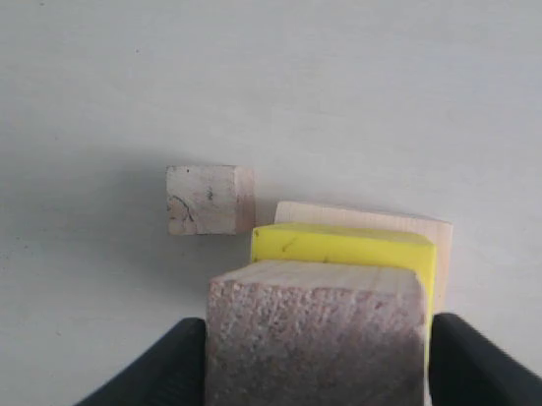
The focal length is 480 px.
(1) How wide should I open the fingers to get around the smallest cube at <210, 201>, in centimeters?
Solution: 5
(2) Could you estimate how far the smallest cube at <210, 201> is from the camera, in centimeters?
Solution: 27
